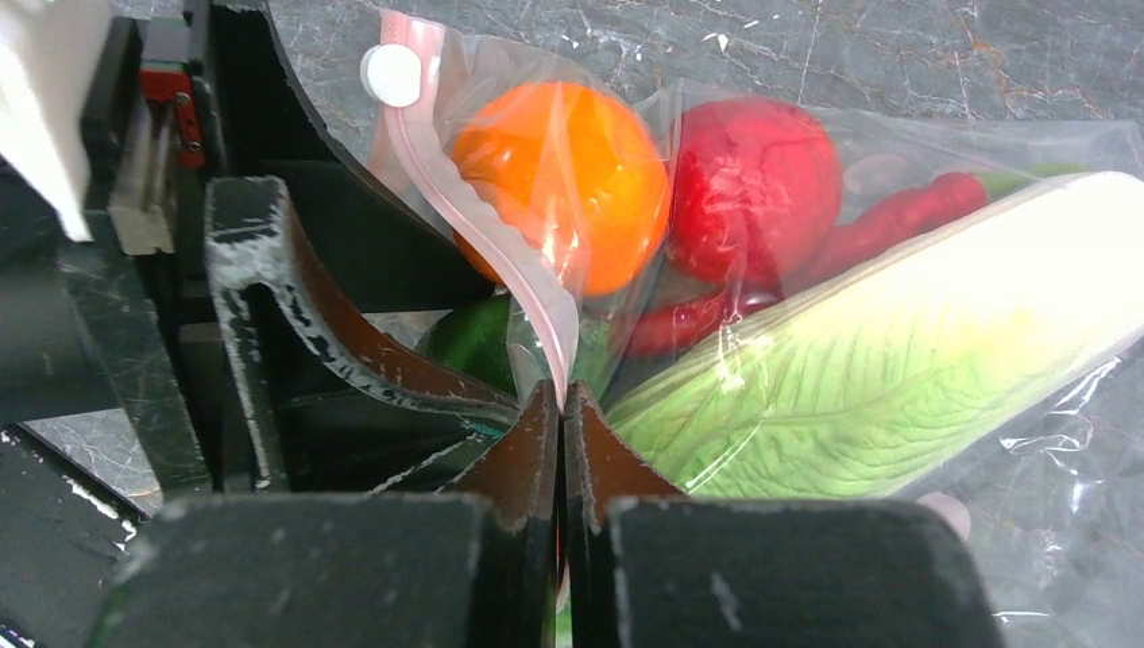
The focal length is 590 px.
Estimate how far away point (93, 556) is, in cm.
24.4
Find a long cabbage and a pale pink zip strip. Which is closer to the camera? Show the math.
Long cabbage: pixel (847, 388), depth ≈ 19.8 cm
Pale pink zip strip: pixel (518, 262), depth ≈ 14.2 cm
Compare the depths: 14.2 < 19.8
Closer: pale pink zip strip
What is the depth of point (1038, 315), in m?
0.199
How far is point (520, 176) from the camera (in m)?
0.167
